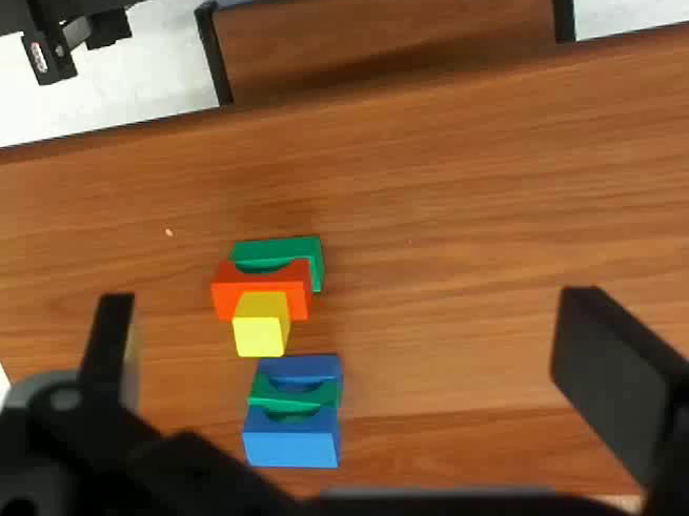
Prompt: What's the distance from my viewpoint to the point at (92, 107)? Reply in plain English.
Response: In camera coordinates, the point at (92, 107) has a depth of 1287mm.

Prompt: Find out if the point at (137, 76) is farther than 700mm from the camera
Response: Yes

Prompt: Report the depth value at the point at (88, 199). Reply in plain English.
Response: The z-distance from the camera to the point at (88, 199) is 533mm.

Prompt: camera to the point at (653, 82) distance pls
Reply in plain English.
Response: Looking through the camera, the point at (653, 82) is about 462mm away.

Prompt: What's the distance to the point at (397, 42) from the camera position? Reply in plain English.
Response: Along the camera's viewing axis, the point at (397, 42) is 830mm out.

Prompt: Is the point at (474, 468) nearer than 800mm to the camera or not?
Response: Yes

